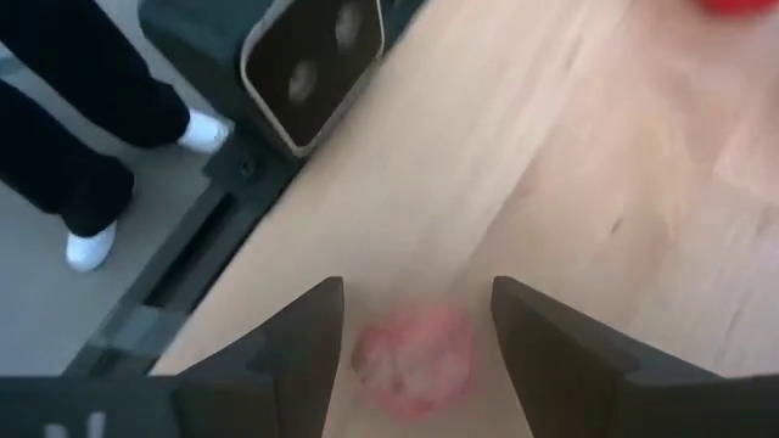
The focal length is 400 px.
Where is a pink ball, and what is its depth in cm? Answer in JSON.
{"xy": [414, 353], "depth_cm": 10.7}
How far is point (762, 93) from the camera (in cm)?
12.3
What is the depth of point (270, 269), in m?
0.115
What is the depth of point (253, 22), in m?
0.073
